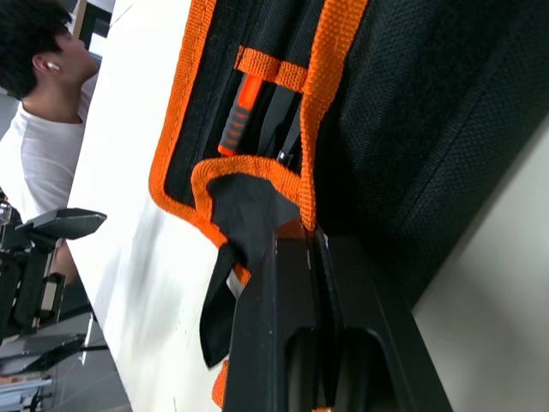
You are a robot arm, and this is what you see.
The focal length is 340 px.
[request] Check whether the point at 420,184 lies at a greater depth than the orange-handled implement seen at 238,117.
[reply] No
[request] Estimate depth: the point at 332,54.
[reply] 8.9 cm
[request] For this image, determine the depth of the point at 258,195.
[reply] 13.5 cm
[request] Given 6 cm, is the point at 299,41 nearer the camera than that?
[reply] No
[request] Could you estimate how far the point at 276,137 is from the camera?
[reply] 13.2 cm
